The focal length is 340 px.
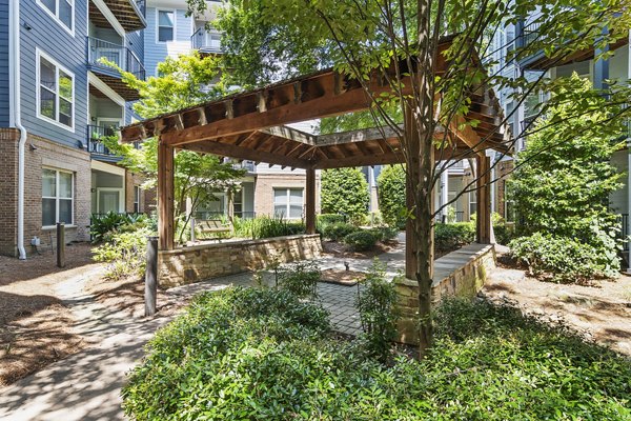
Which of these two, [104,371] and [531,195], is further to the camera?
[531,195]

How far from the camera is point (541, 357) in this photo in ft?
7.31

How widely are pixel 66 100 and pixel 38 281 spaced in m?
7.64

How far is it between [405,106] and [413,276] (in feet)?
6.22

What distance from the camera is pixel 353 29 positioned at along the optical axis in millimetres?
2658

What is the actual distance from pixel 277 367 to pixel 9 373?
307 cm

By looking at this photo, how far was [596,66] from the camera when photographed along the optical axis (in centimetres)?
855

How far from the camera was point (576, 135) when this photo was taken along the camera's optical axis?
2.35m

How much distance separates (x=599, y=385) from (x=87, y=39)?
55.2 feet

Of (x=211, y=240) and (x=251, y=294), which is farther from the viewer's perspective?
(x=211, y=240)

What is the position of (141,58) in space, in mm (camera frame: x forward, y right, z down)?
(18281, -9428, -8232)

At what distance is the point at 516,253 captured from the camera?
7797 mm

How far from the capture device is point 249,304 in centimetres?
352

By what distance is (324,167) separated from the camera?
9.82m

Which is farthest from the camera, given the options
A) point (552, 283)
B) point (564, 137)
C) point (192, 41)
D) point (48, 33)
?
point (192, 41)

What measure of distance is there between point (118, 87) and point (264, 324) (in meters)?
15.9

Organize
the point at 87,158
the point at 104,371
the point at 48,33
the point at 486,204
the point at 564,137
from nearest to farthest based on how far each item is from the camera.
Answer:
the point at 564,137, the point at 104,371, the point at 486,204, the point at 48,33, the point at 87,158

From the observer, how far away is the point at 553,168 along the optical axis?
25.2ft

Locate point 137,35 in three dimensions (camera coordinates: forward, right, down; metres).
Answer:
(17.52, -9.25, -9.09)

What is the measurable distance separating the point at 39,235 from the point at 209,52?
1210 cm

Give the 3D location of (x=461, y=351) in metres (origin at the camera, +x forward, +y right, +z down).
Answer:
(2.29, 0.99, 0.95)

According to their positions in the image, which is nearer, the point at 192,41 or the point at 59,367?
the point at 59,367

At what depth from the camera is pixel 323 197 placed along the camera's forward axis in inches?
770
